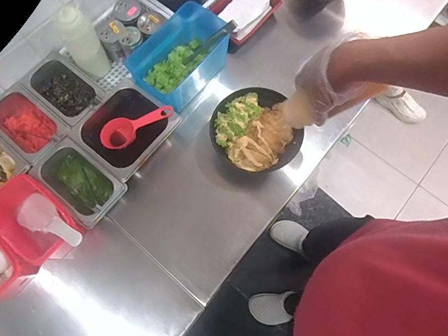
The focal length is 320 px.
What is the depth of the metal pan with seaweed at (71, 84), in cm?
68.8
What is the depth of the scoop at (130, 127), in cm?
65.8
